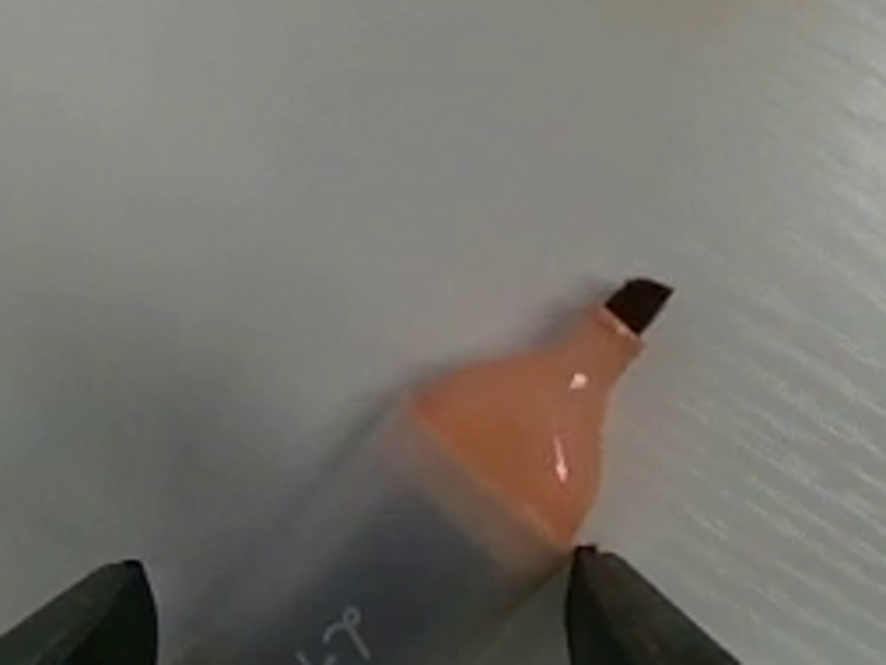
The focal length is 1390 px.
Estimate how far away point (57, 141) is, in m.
0.151
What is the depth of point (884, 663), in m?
0.145
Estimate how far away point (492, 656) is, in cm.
15.0
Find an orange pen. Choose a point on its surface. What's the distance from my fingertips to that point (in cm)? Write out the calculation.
Where the fingertips would meet: at (361, 592), depth ≈ 14.9 cm
Orange pen: at (467, 491), depth ≈ 14.0 cm
Ahead = object depth - fingertip depth = 14.0 - 14.9 = -0.9 cm
Right of the fingertips ≈ 1.1 cm
Down from the fingertips ≈ -1.1 cm
Straight-line distance = sqrt(ahead^2 + right^2 + down^2) = sqrt((-0.9)^2 + 1.1^2 + (-1.1)^2) = 1.8 cm
